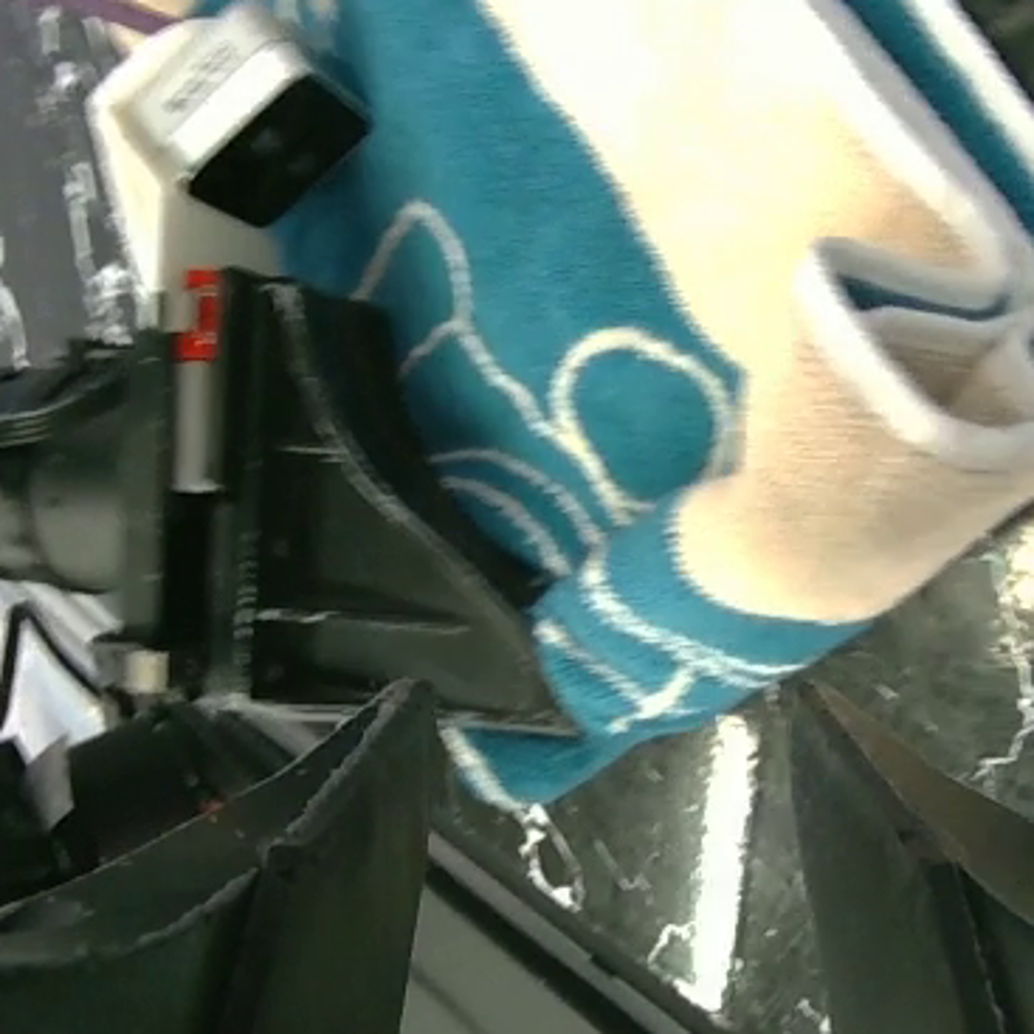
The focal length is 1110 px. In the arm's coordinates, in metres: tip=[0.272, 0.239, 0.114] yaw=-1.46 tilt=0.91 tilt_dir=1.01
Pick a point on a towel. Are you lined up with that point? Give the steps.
Towel: at (739, 269)
Spot straight below the gripper: (831, 604)
Offset right in the picture ≈ -0.039 m
Offset up in the picture ≈ 0.051 m
Picture right, in the arm's axes = (cos(yaw), sin(yaw)) = (cos(-1.46), sin(-1.46)) = (0.111, -0.994)
Picture up, in the arm's axes = (-sin(yaw), cos(yaw)) = (0.994, 0.111)
Move = offset right × picture right + offset up × picture up = -0.039 × (0.111, -0.994) + 0.051 × (0.994, 0.111) = (0.046, 0.044) m
New position = tip + move = (0.272, 0.239) + (0.046, 0.044) = (0.318, 0.283) m
Length of the move = √(0.046² + 0.044²) = 0.064 m
Lined up (within 0.02 m)? 0.064 ≥ 0.02, so no
